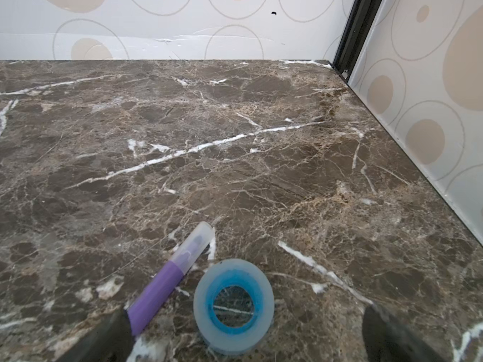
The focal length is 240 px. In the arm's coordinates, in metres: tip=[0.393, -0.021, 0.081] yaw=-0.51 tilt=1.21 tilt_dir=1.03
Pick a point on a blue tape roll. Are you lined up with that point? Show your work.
Blue tape roll: pixel (231, 341)
Where the gripper would land if lowered straight down: (240, 348)
Gap right in the picture ≈ -0.005 m
Gap up in the picture ≈ 0.003 m
Picture right, in the arm's axes = (cos(yaw), sin(yaw)) = (cos(-0.51), sin(-0.51)) = (0.873, -0.488)
Picture up, in the arm's axes = (-sin(yaw), cos(yaw)) = (0.488, 0.873)
Move = gap right · picture right + gap up · picture up = -0.005 · (0.873, -0.488) + 0.003 · (0.488, 0.873) = (-0.003, 0.005) m
New position = tip + move = (0.393, -0.021) + (-0.003, 0.005) = (0.390, -0.016) m
Length of the move = √((-0.003)² + 0.005²) = 0.006 m
Lined up (within 0.02 m)? 0.006 < 0.02, so yes
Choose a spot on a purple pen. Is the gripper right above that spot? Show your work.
Purple pen: pixel (143, 310)
Where the gripper would land if lowered straight down: (240, 348)
Gap right in the picture ≈ -0.059 m
Gap up in the picture ≈ 0.017 m
Picture right, in the arm's axes = (cos(yaw), sin(yaw)) = (cos(-0.51), sin(-0.51)) = (0.873, -0.488)
Picture up, in the arm's axes = (-sin(yaw), cos(yaw)) = (0.488, 0.873)
Move = gap right · picture right + gap up · picture up = -0.059 · (0.873, -0.488) + 0.017 · (0.488, 0.873) = (-0.043, 0.044) m
New position = tip + move = (0.393, -0.021) + (-0.043, 0.044) = (0.350, 0.023) m
Length of the move = √((-0.043)² + 0.044²) = 0.062 m
Lined up (within 0.02 m)? 0.062 ≥ 0.02, so no
